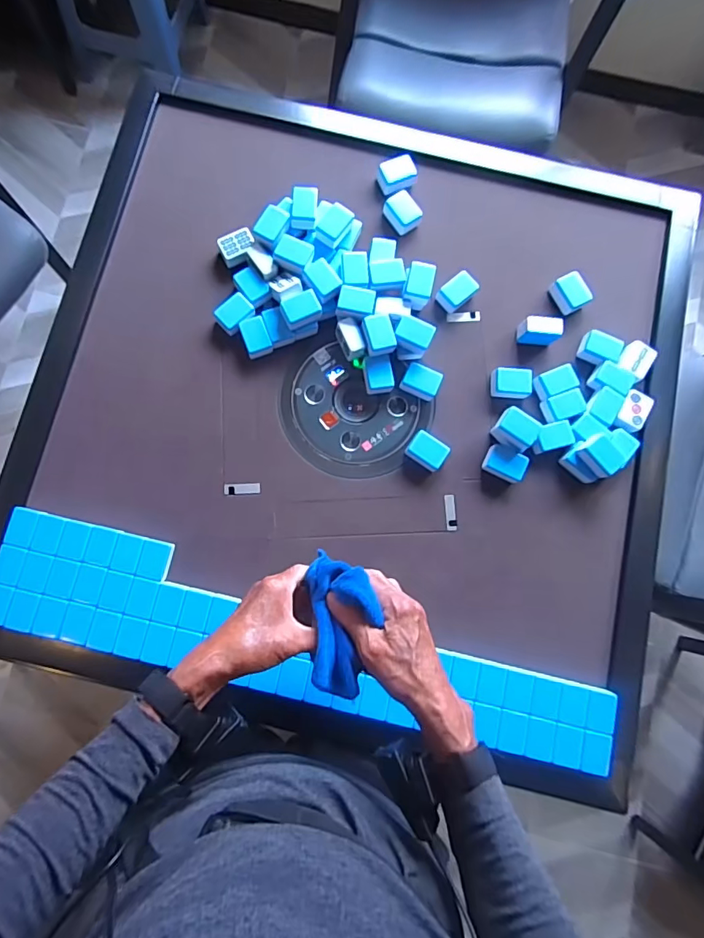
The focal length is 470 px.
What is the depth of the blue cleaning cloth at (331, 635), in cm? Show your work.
Edges: (338, 560), (351, 700)
Real size ≈ 13.6 cm
Apparent size = √((351 − 338)² + (700 − 560)²) = 141 px
Distance from the camera = focal length × real size ÷ apparent size = 470 × 13.6 ÷ 141 = 45.3 cm
